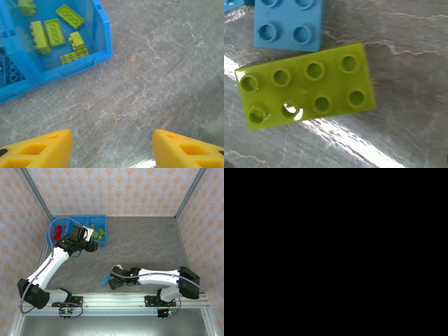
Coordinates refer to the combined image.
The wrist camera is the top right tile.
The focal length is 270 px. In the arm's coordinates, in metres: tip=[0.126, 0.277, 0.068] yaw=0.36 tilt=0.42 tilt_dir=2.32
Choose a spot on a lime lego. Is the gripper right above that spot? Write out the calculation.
Lime lego: pixel (308, 85)
Spot straight below the gripper: (326, 115)
Offset right in the picture ≈ -0.009 m
Offset up in the picture ≈ 0.014 m
Picture right, in the arm's axes = (cos(yaw), sin(yaw)) = (cos(0.36), sin(0.36)) = (0.936, 0.352)
Picture up, in the arm's axes = (-sin(yaw), cos(yaw)) = (-0.352, 0.936)
Move = offset right * picture right + offset up * picture up = -0.009 * (0.936, 0.352) + 0.014 * (-0.352, 0.936) = (-0.013, 0.010) m
New position = tip + move = (0.126, 0.277) + (-0.013, 0.010) = (0.113, 0.287) m
Distance to move = sqrt((-0.013)^2 + 0.010^2) = 0.016 m
Lined up (within 0.02 m)? 0.016 < 0.02, so yes
